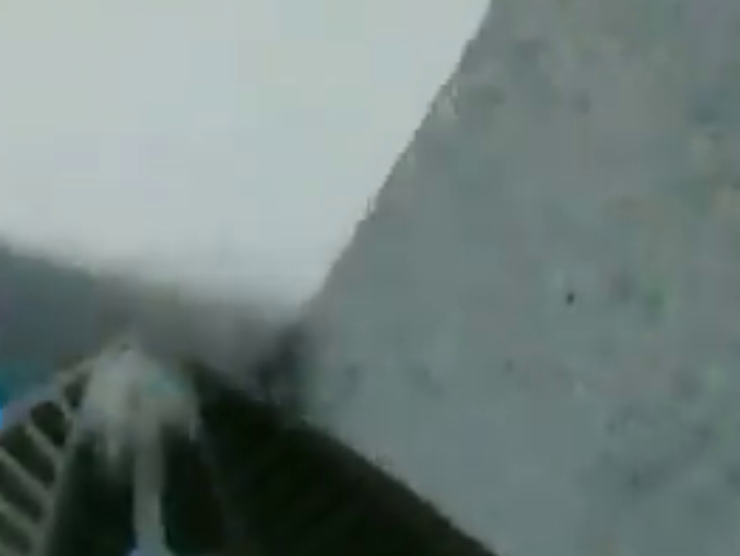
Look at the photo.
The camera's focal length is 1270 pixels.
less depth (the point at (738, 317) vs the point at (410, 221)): The point at (738, 317).
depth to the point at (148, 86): 0.461 metres.
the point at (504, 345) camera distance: 0.440 metres.
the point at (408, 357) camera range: 0.496 metres.
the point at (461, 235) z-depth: 0.481 metres.
